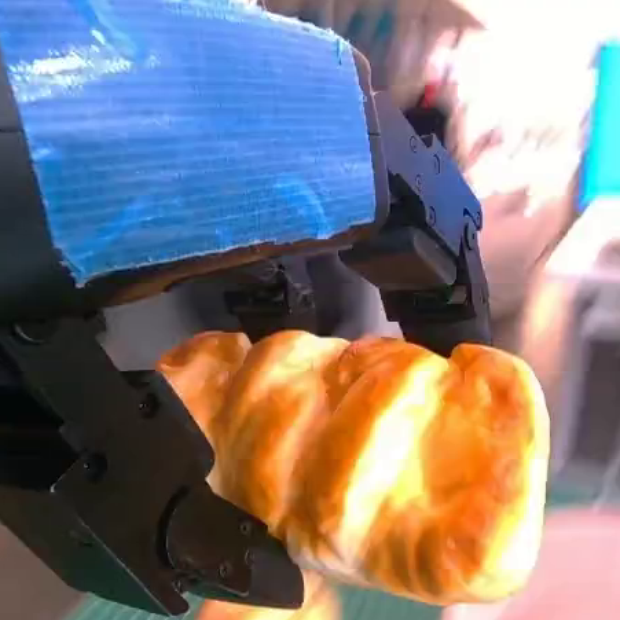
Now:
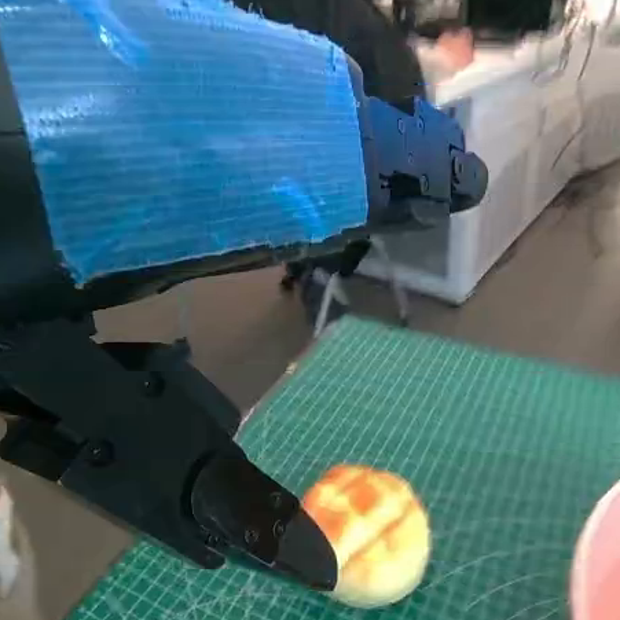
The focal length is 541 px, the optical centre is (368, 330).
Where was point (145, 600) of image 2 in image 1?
out of view
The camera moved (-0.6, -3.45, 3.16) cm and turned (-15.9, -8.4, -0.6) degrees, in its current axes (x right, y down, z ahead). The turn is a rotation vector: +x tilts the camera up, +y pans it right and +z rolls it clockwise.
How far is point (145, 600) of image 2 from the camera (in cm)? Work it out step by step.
In image 1: out of view, so can't triangulate
Depth by eye ≈ 29.9 cm
